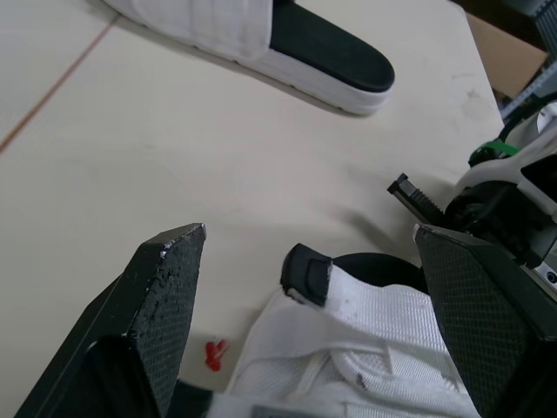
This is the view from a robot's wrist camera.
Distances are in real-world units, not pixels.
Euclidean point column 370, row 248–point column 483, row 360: 6 in
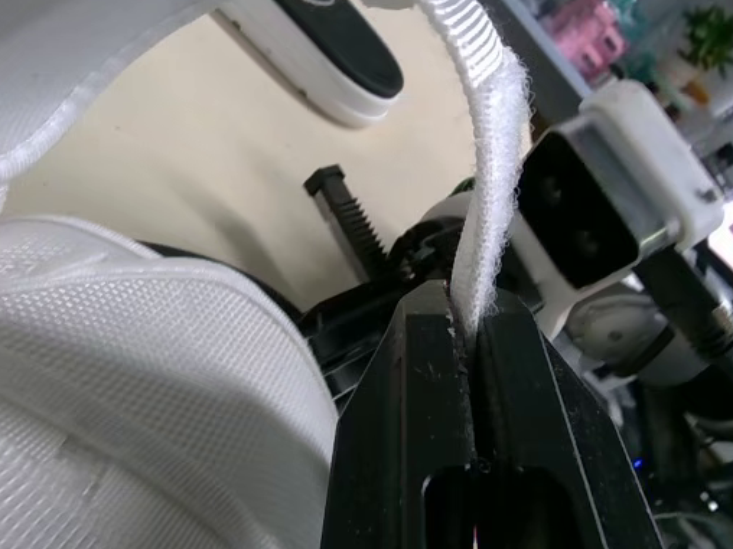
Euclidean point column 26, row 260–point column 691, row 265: 6 in
